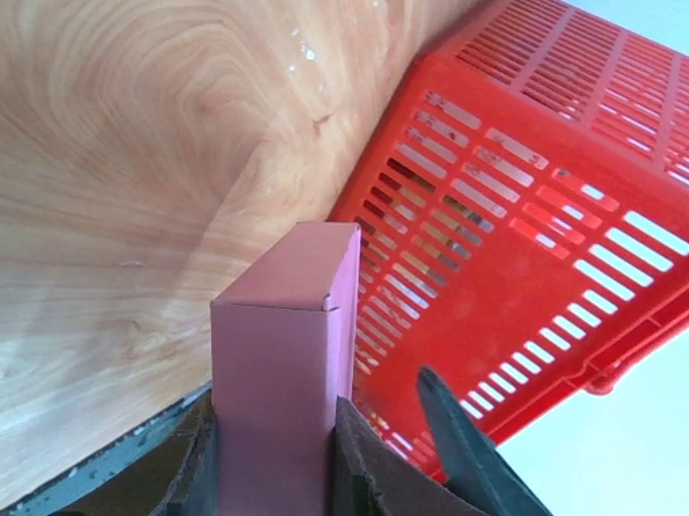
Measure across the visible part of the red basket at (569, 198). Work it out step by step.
Real size: about 24.6 cm
Opposite edges: (424, 54), (648, 352)
Size in pixels = sqrt((648 - 424)^2 + (352 - 54)^2) = 373 px
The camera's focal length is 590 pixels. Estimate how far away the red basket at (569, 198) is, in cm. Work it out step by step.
Distance from the camera = focal length * real size / size in pixels = 590 * 24.6 / 373 = 38.9 cm
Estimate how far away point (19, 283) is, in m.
0.138
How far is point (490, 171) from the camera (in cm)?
39.1
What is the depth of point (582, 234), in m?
0.387
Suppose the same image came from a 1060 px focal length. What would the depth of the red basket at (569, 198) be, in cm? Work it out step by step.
Distance from the camera = focal length * real size / size in pixels = 1060 * 24.6 / 373 = 69.9 cm
